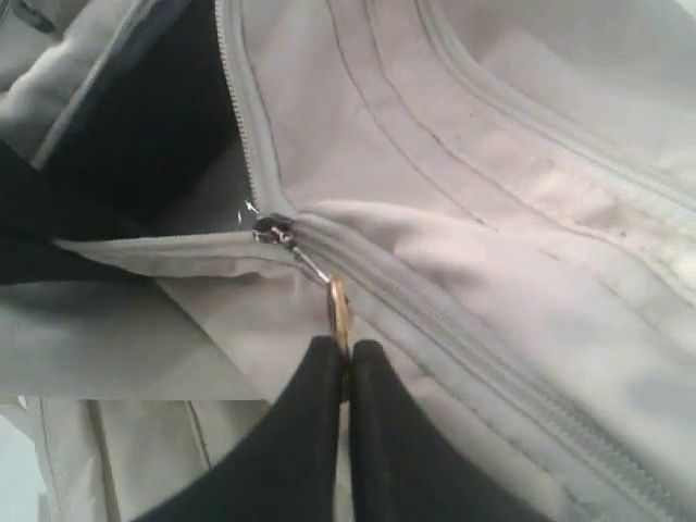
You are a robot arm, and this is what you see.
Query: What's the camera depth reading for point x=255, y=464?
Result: 7.0 cm
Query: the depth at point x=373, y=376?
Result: 9.7 cm
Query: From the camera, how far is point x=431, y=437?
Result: 7.8 cm
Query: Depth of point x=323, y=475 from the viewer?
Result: 6.9 cm
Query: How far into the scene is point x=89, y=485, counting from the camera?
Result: 26.9 cm
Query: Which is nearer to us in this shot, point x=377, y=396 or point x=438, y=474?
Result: Point x=438, y=474
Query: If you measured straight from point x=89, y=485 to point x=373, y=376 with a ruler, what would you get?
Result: 23.8 cm
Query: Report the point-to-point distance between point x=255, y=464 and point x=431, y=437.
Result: 2.6 cm
